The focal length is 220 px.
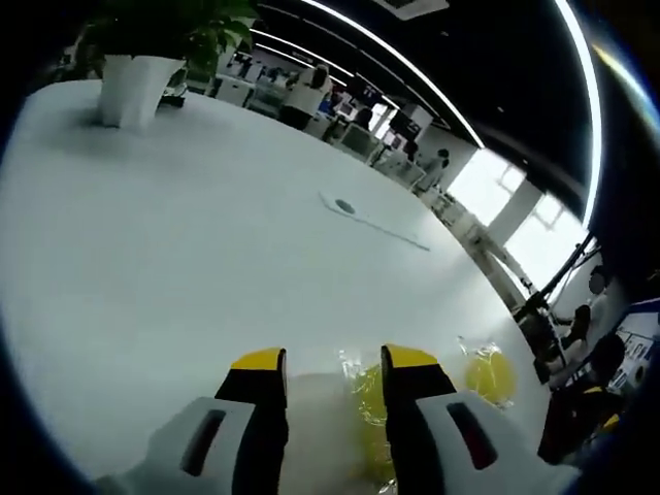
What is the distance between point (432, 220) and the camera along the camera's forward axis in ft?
2.776

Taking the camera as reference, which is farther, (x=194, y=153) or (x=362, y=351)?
(x=194, y=153)

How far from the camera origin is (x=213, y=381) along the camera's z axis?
0.309 feet

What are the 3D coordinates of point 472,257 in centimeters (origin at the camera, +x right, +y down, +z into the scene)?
(305.8, 20.8, 412.2)

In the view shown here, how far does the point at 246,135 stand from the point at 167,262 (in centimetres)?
41.0

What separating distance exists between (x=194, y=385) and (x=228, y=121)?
1.922 ft

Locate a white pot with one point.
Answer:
(134, 88)

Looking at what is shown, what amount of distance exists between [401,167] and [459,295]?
109.14 inches

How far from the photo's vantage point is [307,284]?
0.200m

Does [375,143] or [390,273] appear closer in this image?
[390,273]

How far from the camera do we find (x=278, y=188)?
31.2 cm

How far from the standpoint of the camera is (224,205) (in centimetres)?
21.4

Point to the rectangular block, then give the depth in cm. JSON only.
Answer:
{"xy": [367, 401], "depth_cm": 13.2}

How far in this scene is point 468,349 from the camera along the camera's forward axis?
0.853 feet

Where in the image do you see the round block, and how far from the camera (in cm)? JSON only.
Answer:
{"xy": [487, 373], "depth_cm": 17.8}

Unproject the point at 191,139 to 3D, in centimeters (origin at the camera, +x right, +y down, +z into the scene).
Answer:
(-24.5, -18.5, 28.1)

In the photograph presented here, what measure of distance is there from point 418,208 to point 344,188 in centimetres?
47.4

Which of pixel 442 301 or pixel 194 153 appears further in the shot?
pixel 442 301

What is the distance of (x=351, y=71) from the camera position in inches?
186.69

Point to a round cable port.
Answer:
[345,206]

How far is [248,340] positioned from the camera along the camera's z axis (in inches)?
5.02
